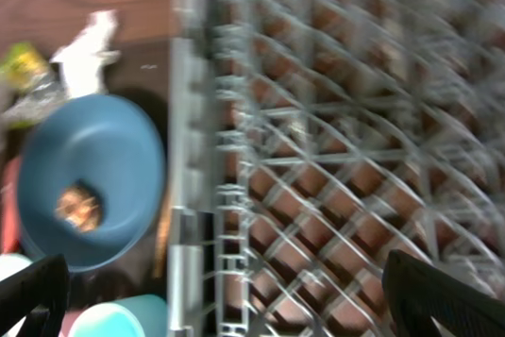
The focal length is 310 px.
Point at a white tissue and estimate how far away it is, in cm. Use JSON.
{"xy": [82, 58], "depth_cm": 40.3}
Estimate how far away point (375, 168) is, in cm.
30.3
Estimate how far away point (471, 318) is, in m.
0.061
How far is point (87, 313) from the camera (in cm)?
27.7
